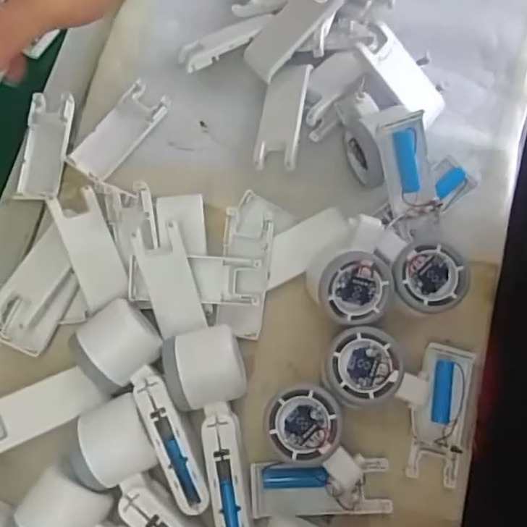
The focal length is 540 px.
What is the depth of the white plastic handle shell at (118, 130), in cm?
49.4
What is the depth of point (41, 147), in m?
0.488
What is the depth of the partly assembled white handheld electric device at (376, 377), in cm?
41.4
